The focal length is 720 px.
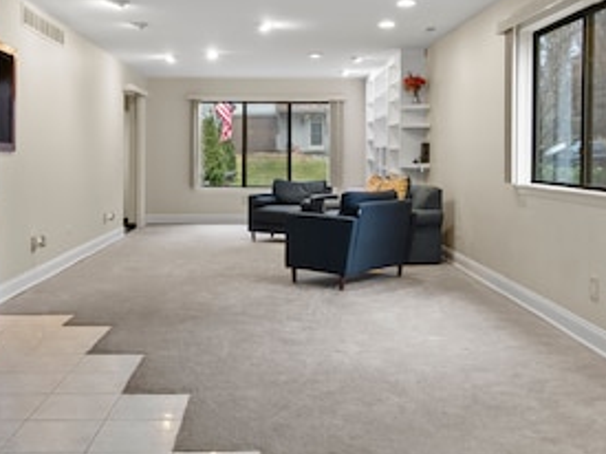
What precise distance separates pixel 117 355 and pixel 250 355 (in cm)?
76

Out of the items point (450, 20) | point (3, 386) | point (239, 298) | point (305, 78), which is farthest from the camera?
point (305, 78)

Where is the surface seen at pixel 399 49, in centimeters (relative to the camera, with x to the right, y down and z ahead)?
(119, -220, 869)

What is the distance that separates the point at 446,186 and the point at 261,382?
4656 mm

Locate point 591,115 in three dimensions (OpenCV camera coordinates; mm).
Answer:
(1909, -745, 4735)

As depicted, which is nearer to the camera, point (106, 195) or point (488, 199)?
point (488, 199)

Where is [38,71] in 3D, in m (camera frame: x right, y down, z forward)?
(-2.39, -1.41, 6.33)

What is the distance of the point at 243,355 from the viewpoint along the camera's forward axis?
13.9ft

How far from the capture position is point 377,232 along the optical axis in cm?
656

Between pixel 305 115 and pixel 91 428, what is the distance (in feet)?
31.3

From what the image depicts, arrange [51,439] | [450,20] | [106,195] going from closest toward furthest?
1. [51,439]
2. [450,20]
3. [106,195]

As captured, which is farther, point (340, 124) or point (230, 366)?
point (340, 124)

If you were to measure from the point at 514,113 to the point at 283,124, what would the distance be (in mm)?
6846

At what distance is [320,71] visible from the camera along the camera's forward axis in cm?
1109

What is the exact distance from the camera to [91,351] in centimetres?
428

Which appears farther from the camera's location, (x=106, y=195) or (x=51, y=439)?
(x=106, y=195)

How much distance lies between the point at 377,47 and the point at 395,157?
1463mm

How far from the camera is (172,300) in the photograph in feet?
18.8

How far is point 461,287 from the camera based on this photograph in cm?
632

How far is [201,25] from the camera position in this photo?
7160 millimetres

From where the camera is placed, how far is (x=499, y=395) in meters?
3.58

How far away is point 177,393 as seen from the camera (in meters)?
3.57

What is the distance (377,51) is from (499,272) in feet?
12.8
